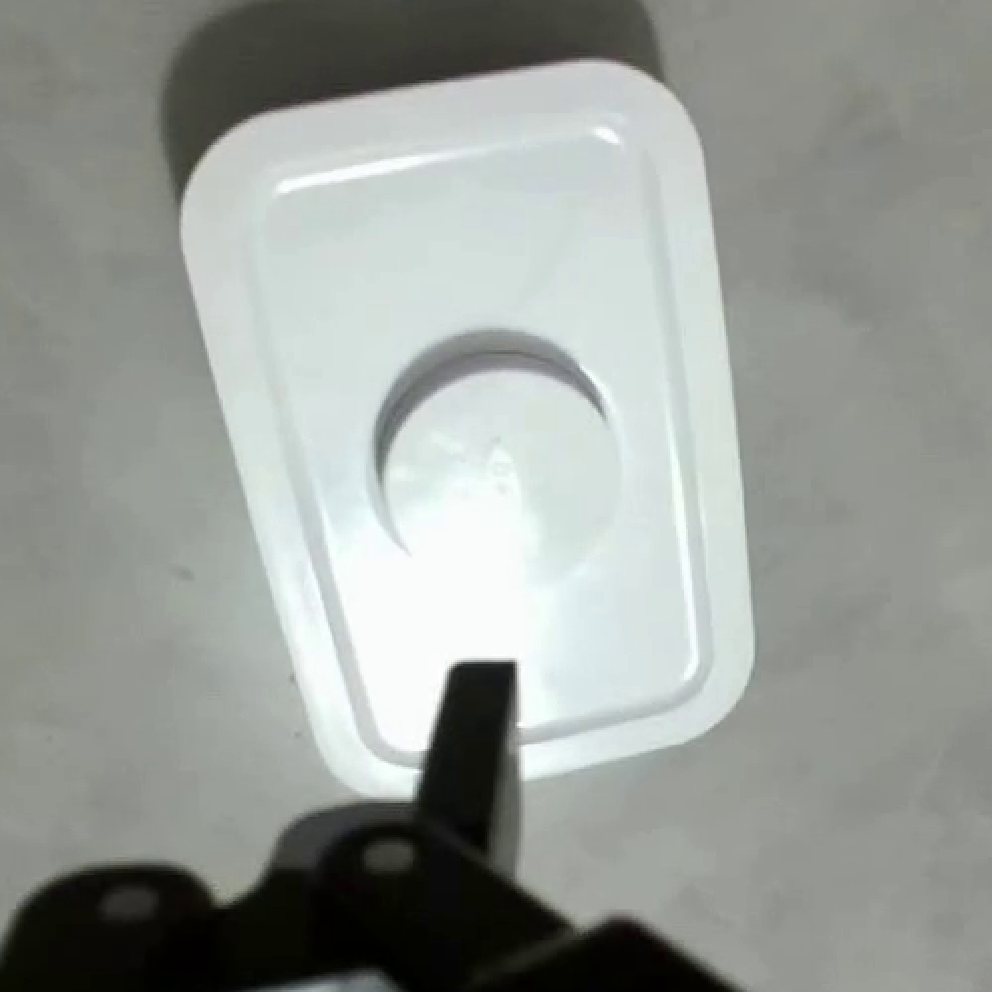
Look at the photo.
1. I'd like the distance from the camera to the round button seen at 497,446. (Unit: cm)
30 centimetres
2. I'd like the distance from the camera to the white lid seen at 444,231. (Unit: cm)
29 centimetres
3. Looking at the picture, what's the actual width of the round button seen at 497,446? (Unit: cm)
5 centimetres
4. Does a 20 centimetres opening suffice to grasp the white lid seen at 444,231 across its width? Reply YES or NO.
YES
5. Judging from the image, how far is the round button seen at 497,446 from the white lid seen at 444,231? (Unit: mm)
44 millimetres
